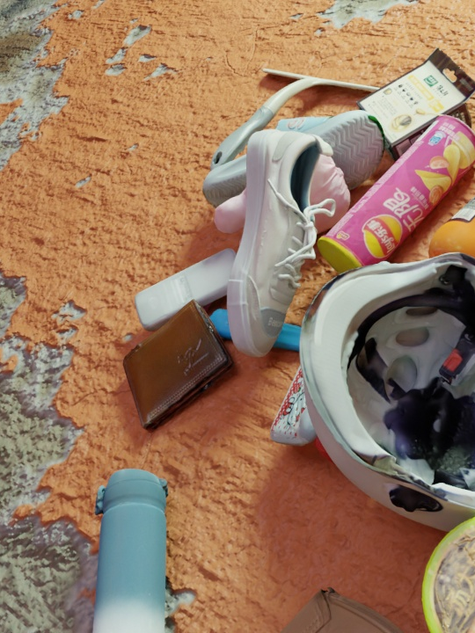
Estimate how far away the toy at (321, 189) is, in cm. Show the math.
Edges: (219, 231), (343, 172)
Physical size across the line of sight ≈ 16.0 cm
Size in pixels = sqrt((343 - 219)^2 + (231 - 172)^2) = 137 px
Focal length ≈ 810 px
Distance from the camera = focal length * physical size / size in pixels = 810 * 16.0 / 137 = 94.6 cm
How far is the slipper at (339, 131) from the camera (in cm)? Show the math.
Edges: (206, 175), (384, 149)
Physical size across the line of sight ≈ 22.0 cm
Size in pixels = sqrt((384 - 206)^2 + (175 - 149)^2) = 180 px
Distance from the camera = focal length * physical size / size in pixels = 810 * 22.0 / 180 = 99.0 cm
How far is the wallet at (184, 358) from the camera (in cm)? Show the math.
Edges: (133, 400), (217, 331)
Physical size across the line of sight ≈ 12.0 cm
Size in pixels = sqrt((217 - 133)^2 + (400 - 331)^2) = 109 px
Distance from the camera = focal length * physical size / size in pixels = 810 * 12.0 / 109 = 89.2 cm
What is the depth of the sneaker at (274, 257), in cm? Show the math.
Edges: (294, 131), (261, 356)
Physical size across the line of sight ≈ 23.9 cm
Size in pixels = sqrt((294 - 261)^2 + (356 - 131)^2) = 227 px
Distance from the camera = focal length * physical size / size in pixels = 810 * 23.9 / 227 = 85.3 cm
